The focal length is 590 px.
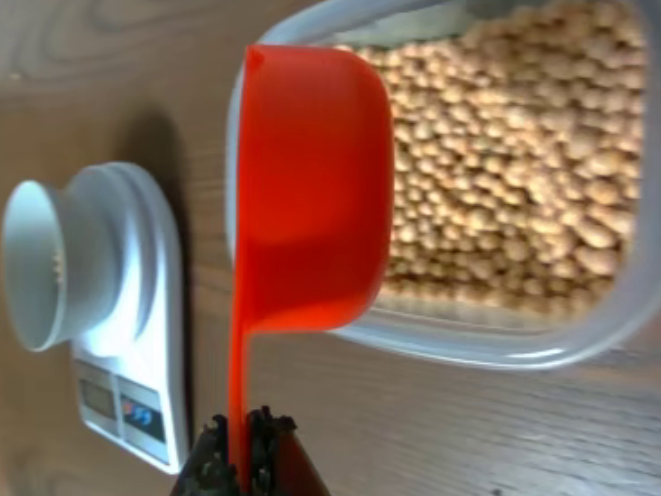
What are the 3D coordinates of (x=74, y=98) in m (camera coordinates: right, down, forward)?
(-0.234, -0.138, 0.509)

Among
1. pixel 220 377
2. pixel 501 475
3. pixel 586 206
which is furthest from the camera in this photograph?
pixel 220 377

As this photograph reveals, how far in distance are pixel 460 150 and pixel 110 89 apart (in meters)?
0.351

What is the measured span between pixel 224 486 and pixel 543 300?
0.137 m

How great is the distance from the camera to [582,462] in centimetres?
23.0

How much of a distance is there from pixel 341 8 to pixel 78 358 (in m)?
0.386

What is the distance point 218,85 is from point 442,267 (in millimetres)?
218

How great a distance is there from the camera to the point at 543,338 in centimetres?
17.0

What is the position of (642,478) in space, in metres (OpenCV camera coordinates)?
(0.105, 0.079, 0.218)

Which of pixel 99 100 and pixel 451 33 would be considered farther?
pixel 99 100

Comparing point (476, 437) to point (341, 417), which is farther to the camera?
point (341, 417)

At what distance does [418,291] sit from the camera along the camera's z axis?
0.699 ft

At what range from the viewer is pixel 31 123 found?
585 millimetres

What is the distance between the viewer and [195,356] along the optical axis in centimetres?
39.1

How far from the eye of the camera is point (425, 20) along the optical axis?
0.202 m

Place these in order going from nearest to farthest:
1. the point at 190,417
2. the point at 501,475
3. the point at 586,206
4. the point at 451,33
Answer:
the point at 586,206
the point at 451,33
the point at 501,475
the point at 190,417

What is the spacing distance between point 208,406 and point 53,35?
400mm

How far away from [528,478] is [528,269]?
0.316ft

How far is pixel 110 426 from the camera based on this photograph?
44.8 cm

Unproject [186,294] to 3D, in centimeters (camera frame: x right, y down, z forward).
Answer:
(-10.1, 3.3, 39.7)

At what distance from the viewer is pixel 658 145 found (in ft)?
0.496

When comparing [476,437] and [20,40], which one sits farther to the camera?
[20,40]

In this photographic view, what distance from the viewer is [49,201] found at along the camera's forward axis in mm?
351
